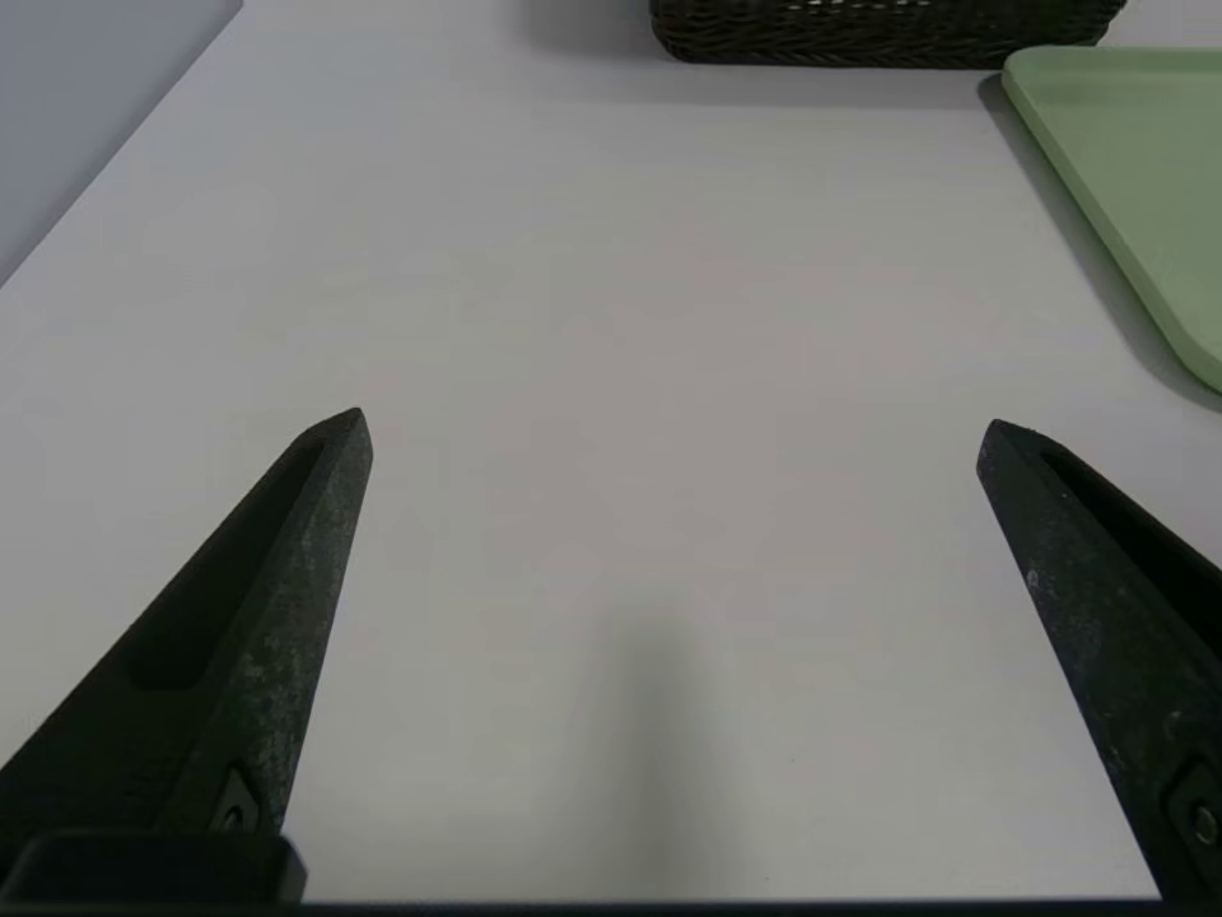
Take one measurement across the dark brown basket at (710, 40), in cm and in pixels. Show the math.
Actual size ~ 23.2 cm
Edge pixels: (656, 34), (1104, 34)
Size in the image = 1104 - 656 = 448 px
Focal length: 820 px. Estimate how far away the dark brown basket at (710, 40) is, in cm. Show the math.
Depth = focal length * actual size / size in the image = 820 * 23.2 / 448 = 42.5 cm
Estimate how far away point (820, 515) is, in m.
0.237
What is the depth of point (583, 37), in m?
0.461
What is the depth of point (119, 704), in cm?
7.1
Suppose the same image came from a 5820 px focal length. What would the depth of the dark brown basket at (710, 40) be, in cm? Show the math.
Depth = focal length * actual size / size in the image = 5820 * 23.2 / 448 = 301.4 cm
